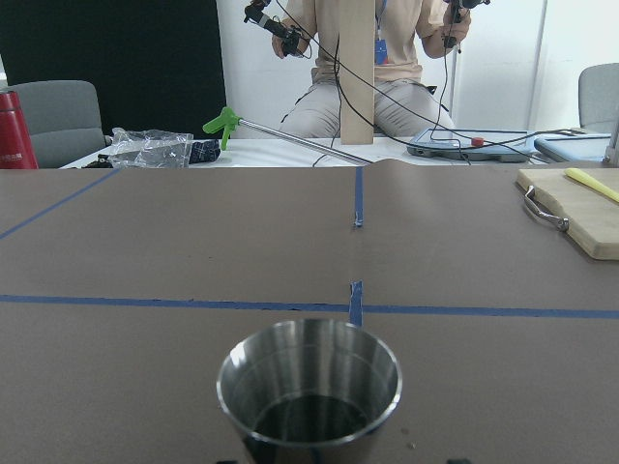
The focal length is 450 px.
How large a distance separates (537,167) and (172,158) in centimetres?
75.0

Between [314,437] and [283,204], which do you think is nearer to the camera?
[314,437]

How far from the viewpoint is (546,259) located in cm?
41.0

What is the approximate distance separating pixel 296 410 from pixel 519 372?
7.65 inches

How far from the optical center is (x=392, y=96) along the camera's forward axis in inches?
62.19

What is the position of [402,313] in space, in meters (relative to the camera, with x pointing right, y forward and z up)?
(0.070, 0.341, -0.060)

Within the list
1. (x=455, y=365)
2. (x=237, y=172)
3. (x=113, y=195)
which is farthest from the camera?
(x=237, y=172)

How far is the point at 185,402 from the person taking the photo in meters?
0.267

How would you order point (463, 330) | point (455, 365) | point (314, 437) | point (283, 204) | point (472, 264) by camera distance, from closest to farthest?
point (314, 437), point (455, 365), point (463, 330), point (472, 264), point (283, 204)

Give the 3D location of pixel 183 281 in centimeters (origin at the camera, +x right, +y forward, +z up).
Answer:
(-11.3, 40.0, -4.2)

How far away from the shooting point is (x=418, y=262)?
414 mm

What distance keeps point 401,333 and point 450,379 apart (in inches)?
2.06

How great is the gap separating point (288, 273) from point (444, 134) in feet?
3.072

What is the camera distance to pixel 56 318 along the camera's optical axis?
1.164 ft

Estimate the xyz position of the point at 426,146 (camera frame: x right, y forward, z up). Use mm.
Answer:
(291, 1130, 222)

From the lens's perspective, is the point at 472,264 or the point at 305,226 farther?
the point at 305,226

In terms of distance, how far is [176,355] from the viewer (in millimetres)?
307

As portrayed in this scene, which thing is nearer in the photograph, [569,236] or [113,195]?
[569,236]

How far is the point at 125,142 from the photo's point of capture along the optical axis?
1.003 m

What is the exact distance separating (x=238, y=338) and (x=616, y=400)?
0.774 feet

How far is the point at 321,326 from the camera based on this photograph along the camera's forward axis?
140 millimetres

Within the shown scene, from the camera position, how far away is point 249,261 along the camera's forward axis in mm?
430

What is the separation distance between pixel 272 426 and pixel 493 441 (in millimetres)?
152
